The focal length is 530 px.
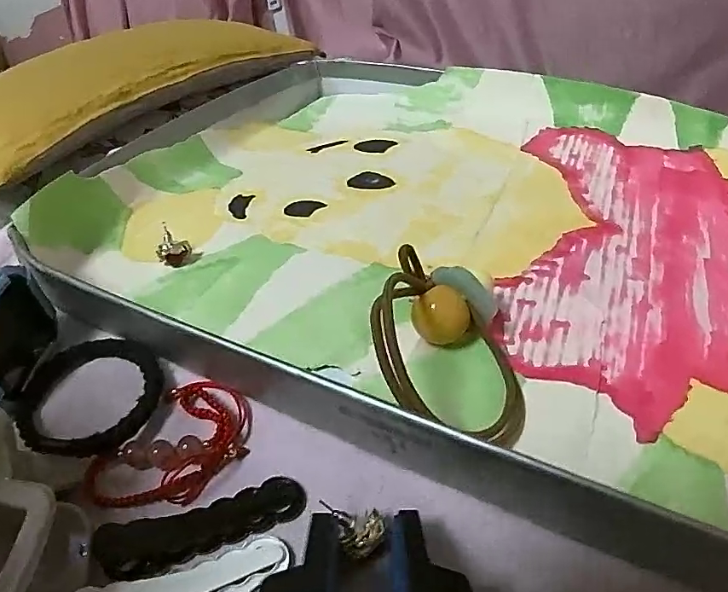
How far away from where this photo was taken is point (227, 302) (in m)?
0.18

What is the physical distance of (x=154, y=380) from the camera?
0.15 metres

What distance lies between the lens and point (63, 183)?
204 mm

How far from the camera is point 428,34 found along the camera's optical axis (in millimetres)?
1192

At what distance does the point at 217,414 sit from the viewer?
0.15 m

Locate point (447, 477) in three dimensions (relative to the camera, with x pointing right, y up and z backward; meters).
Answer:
(0.020, -0.043, -0.120)

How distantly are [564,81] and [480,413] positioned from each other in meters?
0.23

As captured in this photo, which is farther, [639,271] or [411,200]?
[411,200]

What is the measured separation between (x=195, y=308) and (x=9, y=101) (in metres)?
0.54

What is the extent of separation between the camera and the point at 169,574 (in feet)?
0.36

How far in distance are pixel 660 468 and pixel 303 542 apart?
101mm

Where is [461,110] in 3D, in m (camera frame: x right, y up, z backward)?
(0.058, 0.115, -0.303)

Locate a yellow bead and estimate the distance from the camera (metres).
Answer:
[438,316], 0.157 metres

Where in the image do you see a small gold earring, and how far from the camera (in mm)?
[366, 534], 117 mm

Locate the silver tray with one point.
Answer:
(268, 368)

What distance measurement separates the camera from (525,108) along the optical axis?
0.29 m

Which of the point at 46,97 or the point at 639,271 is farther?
the point at 46,97

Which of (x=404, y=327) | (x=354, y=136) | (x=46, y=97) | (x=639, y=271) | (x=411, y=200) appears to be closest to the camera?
(x=404, y=327)

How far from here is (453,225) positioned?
0.22 meters

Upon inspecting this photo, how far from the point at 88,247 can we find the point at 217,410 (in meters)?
0.12

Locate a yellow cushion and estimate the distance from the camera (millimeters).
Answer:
(97, 86), 523 millimeters

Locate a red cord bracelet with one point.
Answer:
(174, 453)

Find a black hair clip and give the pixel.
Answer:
(199, 525)
